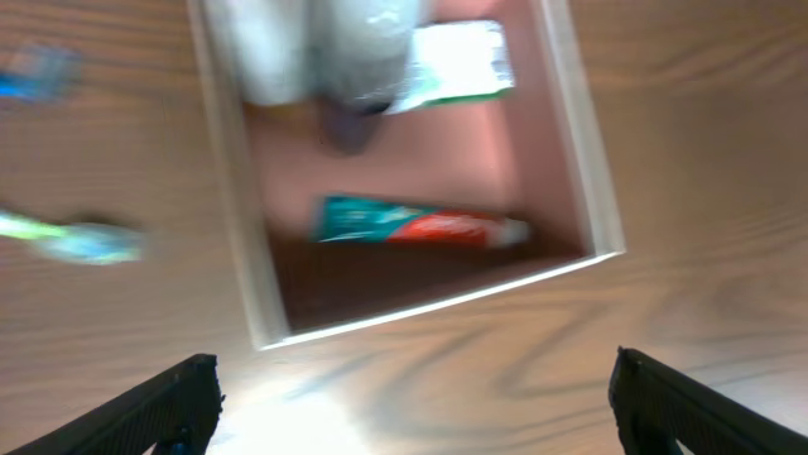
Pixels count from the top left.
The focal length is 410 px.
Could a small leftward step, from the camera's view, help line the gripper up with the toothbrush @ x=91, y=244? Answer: yes
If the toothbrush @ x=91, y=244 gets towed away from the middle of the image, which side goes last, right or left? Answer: right
